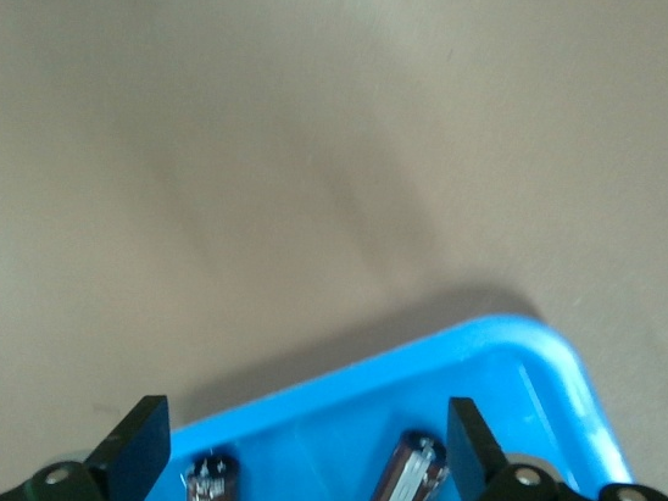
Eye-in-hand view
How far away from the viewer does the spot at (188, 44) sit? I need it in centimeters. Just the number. 26.5
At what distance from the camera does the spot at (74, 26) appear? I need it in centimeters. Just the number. 28.1
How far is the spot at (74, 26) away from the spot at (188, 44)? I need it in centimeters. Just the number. 7.7
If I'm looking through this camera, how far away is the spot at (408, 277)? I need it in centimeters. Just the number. 25.0
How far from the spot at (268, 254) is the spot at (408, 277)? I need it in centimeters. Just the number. 7.9
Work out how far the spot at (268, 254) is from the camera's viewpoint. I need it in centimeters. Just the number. 26.7
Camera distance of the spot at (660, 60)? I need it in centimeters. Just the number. 21.3
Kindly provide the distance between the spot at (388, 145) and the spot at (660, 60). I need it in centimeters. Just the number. 13.0
